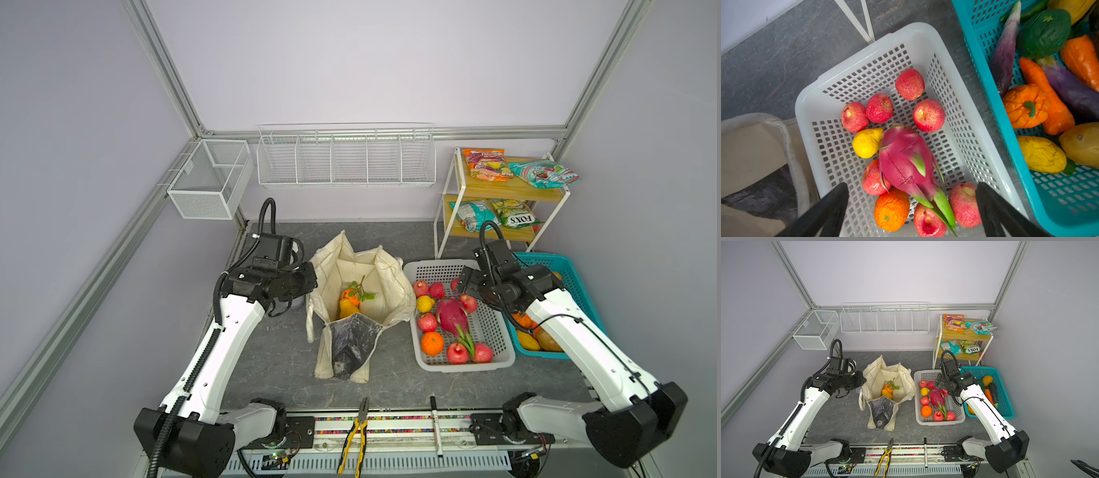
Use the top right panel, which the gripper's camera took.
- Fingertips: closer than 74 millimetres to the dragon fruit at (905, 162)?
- No
